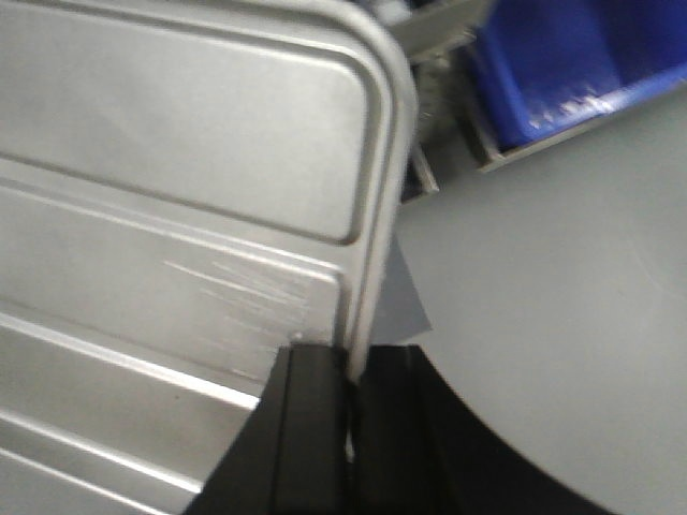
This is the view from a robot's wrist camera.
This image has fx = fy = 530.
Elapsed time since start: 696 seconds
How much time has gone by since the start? 696 seconds have gone by since the start.
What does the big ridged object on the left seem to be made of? Metal, or metallic-looking plastic
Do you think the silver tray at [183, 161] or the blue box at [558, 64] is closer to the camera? the silver tray
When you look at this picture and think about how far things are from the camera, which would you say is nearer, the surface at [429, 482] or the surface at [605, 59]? the surface at [429, 482]
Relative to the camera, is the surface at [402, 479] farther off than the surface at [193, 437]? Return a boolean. false
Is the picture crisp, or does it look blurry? The picture looks rather blurry overall.
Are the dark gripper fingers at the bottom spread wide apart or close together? The dark fingers are close together, with hardly any gap between them.
